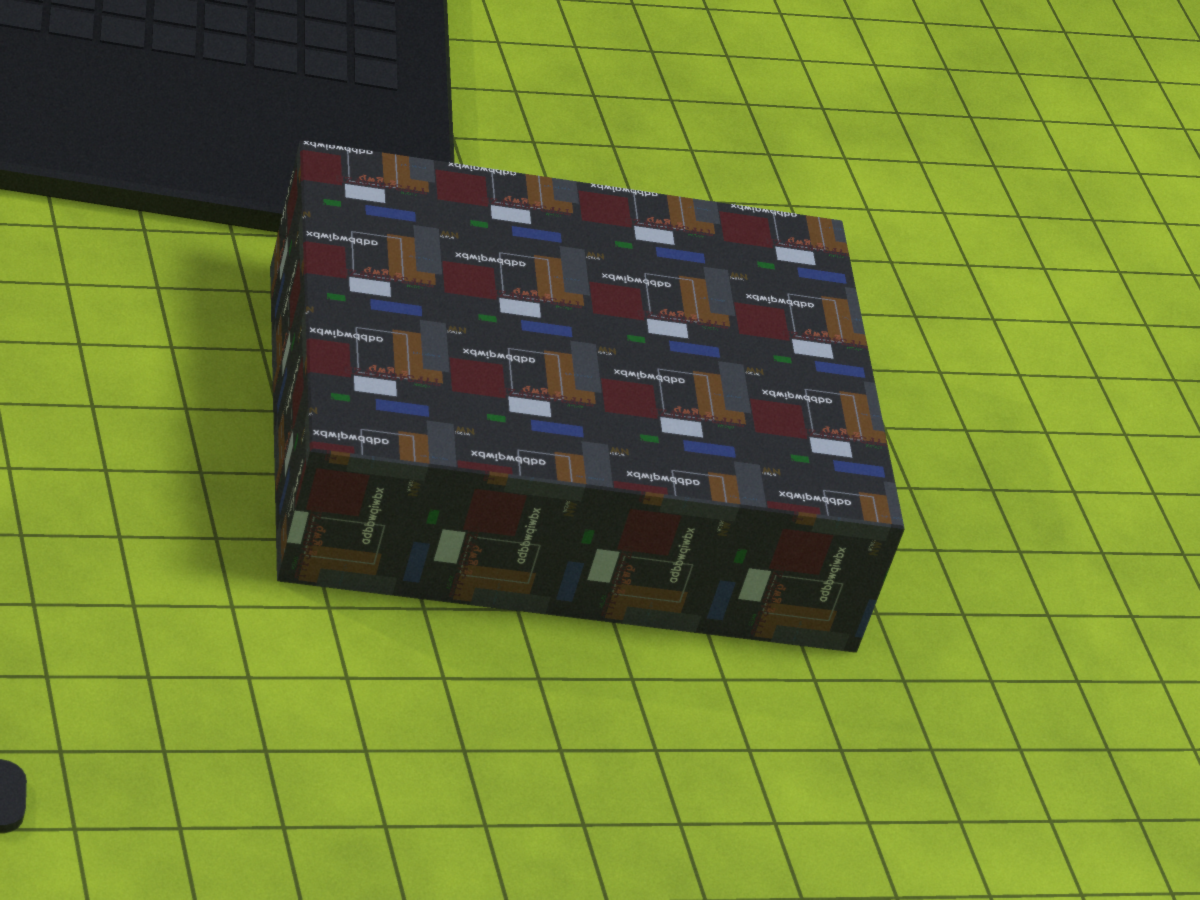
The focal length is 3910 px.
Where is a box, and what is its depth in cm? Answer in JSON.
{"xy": [574, 402], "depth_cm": 126.6}
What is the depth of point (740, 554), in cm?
126.0
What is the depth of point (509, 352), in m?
1.28
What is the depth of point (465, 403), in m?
1.25
